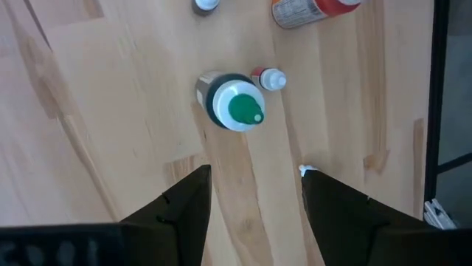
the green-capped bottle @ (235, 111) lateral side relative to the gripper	Left.
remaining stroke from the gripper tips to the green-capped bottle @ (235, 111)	0.022 metres.
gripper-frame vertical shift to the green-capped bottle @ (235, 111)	Up: 0.025 metres.
